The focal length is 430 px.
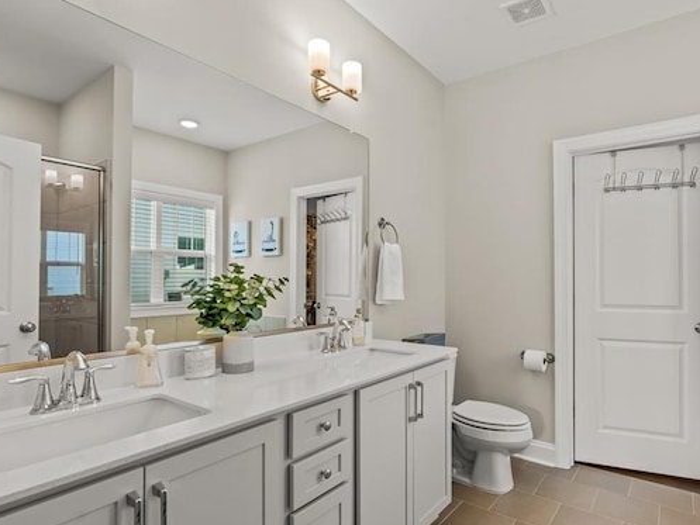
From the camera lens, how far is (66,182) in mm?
1371

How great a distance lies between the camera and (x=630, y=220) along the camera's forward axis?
99.1 inches

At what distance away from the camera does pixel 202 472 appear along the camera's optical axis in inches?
41.4

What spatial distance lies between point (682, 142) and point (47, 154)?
300cm

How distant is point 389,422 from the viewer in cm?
167

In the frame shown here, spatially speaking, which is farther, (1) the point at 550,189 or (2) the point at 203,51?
(1) the point at 550,189

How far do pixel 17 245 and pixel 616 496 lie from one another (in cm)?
288

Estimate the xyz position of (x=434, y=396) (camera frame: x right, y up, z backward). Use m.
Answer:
(0.40, -0.63, -1.98)

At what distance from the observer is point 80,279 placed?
4.60 feet

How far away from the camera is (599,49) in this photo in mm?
2594

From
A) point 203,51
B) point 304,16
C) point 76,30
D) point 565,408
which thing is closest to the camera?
point 76,30

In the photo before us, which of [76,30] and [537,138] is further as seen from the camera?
[537,138]

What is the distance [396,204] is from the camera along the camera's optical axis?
2722 millimetres

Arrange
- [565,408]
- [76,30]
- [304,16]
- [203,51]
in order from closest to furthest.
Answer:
[76,30] < [203,51] < [304,16] < [565,408]

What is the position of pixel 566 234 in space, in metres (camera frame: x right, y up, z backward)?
(1.39, 0.18, -2.66)

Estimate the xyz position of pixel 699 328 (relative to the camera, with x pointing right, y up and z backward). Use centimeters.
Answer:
(198, -38, -228)

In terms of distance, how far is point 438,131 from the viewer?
10.4ft

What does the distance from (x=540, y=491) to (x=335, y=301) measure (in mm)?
1573

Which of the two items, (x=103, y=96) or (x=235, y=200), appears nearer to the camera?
(x=103, y=96)

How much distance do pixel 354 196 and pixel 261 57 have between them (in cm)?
81

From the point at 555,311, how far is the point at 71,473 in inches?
101

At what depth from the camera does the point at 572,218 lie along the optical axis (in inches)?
106

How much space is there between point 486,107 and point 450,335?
166cm
